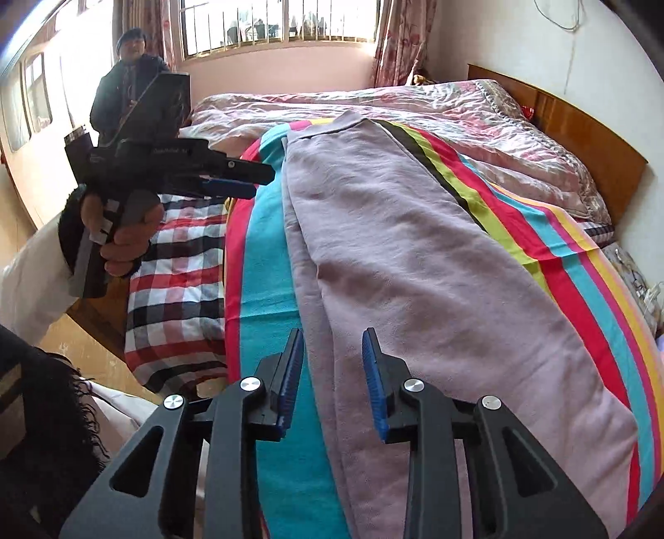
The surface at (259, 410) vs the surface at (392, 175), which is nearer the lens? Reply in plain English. the surface at (259, 410)
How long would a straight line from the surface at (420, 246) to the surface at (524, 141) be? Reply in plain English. roughly 129.1 cm
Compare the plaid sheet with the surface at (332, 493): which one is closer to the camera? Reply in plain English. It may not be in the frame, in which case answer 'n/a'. Looks like the surface at (332, 493).
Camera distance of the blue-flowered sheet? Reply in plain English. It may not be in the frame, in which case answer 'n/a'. n/a
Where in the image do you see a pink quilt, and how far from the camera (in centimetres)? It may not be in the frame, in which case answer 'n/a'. (415, 108), 116.6 cm
